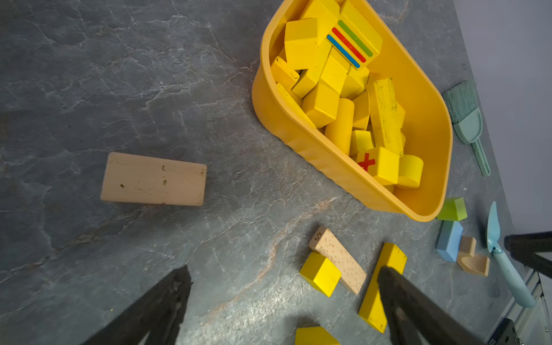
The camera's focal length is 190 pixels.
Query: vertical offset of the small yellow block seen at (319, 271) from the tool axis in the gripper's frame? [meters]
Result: 0.072 meters down
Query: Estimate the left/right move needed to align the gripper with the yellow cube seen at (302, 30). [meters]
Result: 0.022 meters right
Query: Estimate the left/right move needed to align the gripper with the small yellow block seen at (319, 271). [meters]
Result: 0.038 meters right
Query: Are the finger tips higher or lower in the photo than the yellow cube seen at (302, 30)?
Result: lower
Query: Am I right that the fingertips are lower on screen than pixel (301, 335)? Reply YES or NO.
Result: NO
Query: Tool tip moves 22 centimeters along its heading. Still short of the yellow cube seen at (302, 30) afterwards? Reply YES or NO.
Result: NO
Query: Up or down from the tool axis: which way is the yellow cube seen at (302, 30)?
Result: up
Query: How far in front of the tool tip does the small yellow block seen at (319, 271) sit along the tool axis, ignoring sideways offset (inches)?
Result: around 2.3 inches
